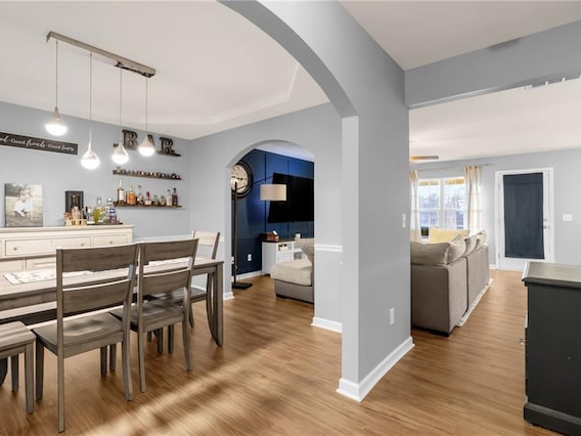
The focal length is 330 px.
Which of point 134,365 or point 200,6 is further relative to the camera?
point 134,365

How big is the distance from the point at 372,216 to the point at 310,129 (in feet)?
5.63

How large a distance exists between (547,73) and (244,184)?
4771mm

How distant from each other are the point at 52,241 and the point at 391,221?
3673 mm

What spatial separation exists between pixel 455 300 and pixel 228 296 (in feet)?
9.65

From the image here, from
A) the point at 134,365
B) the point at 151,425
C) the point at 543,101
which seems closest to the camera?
the point at 151,425

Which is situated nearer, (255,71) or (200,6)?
(200,6)

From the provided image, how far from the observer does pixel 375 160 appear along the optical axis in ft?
8.45

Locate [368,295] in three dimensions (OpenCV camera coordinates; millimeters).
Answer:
(575, 569, 2441)

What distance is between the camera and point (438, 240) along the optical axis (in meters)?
6.28

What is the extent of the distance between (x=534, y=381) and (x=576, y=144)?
593 cm

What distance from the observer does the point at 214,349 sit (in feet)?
10.0

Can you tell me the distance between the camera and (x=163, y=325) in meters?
2.54

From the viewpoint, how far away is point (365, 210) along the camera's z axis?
7.94ft

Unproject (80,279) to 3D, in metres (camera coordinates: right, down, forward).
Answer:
(-1.50, 0.44, 2.32)

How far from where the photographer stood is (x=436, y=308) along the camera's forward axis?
3404 mm

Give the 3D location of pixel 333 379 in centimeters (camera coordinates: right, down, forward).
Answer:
(33, 123, 253)

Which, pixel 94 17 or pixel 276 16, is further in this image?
pixel 94 17

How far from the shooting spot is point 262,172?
21.9 feet

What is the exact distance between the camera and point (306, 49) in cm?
189

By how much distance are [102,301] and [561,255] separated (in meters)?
7.90

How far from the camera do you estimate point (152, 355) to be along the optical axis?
292 centimetres

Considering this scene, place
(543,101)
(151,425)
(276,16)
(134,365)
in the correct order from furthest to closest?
(543,101) → (134,365) → (151,425) → (276,16)
